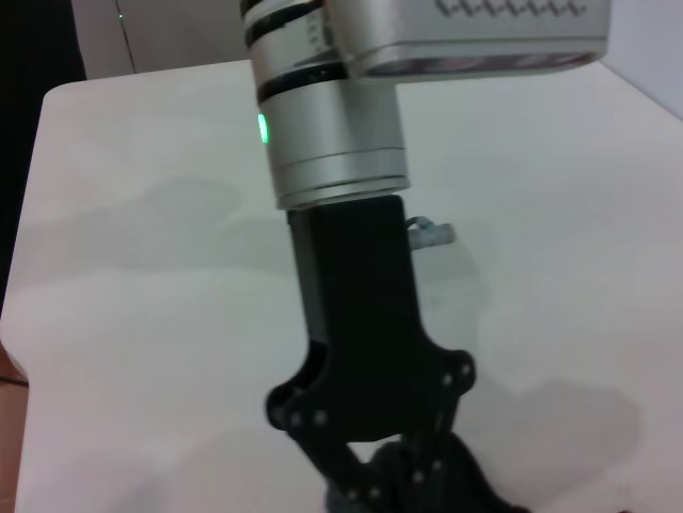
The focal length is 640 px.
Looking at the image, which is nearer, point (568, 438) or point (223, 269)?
point (568, 438)

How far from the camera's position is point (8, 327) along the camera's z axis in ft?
1.370

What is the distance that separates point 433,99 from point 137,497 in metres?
0.465

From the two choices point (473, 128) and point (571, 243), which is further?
point (473, 128)

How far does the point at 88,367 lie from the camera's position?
1.288 feet

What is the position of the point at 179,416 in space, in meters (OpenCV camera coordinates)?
(-0.095, 0.089, 0.366)

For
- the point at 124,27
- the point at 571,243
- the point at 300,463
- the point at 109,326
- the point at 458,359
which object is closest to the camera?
the point at 458,359

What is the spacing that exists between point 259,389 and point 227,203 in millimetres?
190

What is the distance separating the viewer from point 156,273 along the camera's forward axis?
455mm

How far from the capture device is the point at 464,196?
0.524 metres

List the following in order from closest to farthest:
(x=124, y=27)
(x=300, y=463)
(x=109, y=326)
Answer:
(x=300, y=463) → (x=109, y=326) → (x=124, y=27)

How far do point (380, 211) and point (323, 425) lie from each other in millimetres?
81

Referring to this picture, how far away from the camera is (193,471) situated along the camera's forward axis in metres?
0.339

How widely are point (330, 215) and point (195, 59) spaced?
179.2 cm

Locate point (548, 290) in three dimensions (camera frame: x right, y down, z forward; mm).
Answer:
(136, 22, 442)

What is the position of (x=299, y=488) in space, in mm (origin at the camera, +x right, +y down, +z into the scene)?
(-25, 118, 332)

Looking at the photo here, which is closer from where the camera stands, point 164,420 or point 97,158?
point 164,420

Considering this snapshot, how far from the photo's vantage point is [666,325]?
41.6 cm

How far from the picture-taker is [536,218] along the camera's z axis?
0.500 m

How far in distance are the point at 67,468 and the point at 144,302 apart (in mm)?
122

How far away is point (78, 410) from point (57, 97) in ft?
1.313

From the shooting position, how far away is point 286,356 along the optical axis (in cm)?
39.8

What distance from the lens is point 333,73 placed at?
0.744 ft
